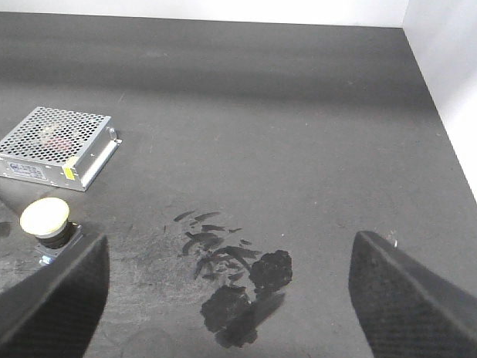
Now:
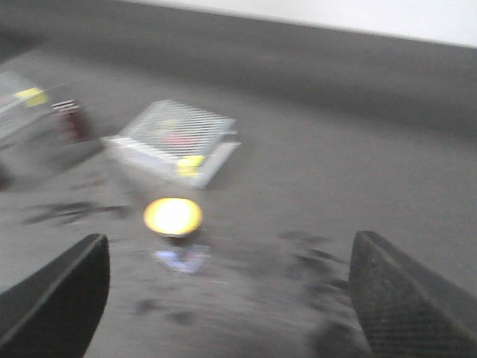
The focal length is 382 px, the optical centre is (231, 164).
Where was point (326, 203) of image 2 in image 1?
[212, 182]
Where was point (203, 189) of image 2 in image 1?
[86, 189]
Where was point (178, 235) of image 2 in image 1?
[48, 235]
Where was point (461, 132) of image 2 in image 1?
[330, 101]
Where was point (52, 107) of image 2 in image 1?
out of view
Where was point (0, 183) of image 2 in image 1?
out of view
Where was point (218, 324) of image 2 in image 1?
[107, 316]
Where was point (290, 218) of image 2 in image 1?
[178, 202]
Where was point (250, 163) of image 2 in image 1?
[137, 157]
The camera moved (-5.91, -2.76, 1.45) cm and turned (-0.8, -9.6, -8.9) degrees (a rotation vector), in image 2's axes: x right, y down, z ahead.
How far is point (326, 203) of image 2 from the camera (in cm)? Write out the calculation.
Match in image 1: (212, 182)
Lens distortion: small
Corrected for the turn = (212, 182) rotated by (0.8, 9.6, 8.9) degrees = (274, 179)
Disparity in x = 274 - 326 = -52 px
Pixels from centre = 274 - 231 = 43 px
Depth = (focal length * move right - pixels from centre * move ahead) / disparity = (382 * (-5.91) - 43 * 1.45) / (-52) = (-2257.62 - 62.35) / (-52) = -2319.97 / (-52) = 44.6 cm
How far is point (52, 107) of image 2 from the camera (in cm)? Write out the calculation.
Match in image 1: out of view, so can't triangulate
Depth ~ 59.1 cm
